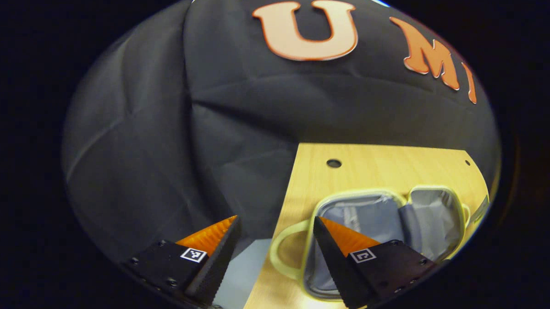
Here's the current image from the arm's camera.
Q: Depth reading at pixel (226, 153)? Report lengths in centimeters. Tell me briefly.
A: Roughly 60.6 centimetres.
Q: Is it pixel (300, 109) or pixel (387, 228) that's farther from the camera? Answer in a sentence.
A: My answer is pixel (300, 109).
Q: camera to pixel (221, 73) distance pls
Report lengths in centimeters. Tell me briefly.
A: Looks like 41.5 centimetres.
